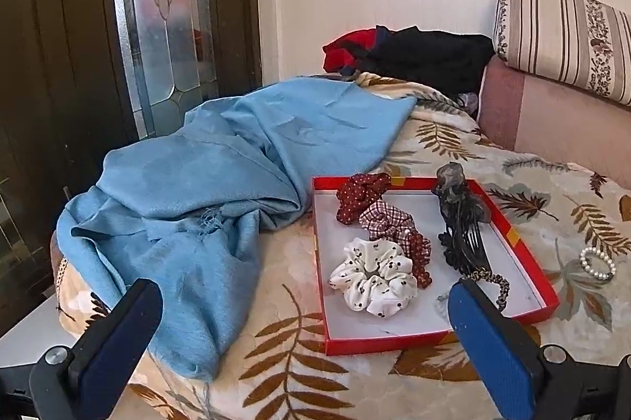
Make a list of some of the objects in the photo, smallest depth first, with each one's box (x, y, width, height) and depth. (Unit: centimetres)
red shallow box: [313, 177, 245, 179], 31.6 cm
white scrunchie: [329, 238, 89, 80], 31.6 cm
dark beaded bracelet: [466, 269, 44, 43], 32.0 cm
checkered scrunchie: [358, 199, 74, 90], 38.3 cm
blue cloth: [57, 78, 358, 303], 39.8 cm
red clothing: [323, 27, 53, 46], 104.3 cm

